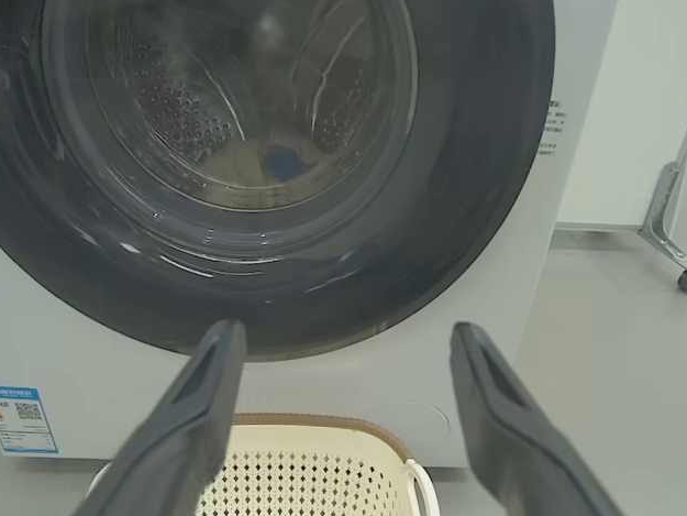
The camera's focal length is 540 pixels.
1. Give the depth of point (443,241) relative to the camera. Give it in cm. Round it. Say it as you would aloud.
Forty-six centimetres
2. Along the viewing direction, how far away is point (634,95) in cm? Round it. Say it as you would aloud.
One hundred thirteen centimetres
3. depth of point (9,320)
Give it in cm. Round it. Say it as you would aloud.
Fifty-four centimetres
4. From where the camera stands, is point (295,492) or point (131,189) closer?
Point (131,189)
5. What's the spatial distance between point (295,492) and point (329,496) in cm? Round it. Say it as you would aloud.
Four centimetres
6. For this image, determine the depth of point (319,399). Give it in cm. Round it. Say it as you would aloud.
Sixty-one centimetres
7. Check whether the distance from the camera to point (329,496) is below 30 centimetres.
No
